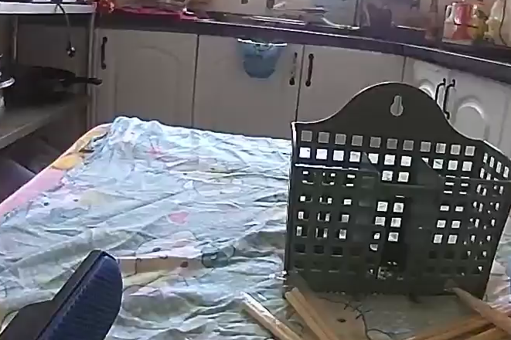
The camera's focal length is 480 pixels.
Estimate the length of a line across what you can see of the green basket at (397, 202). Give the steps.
True size ≈ 17.3 cm
Edges: (396, 292), (408, 86)
Apparent size = √((408 - 396)² + (292 - 86)²) = 206 px
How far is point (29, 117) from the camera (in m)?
1.293
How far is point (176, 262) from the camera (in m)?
0.375
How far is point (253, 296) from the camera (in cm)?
34.7
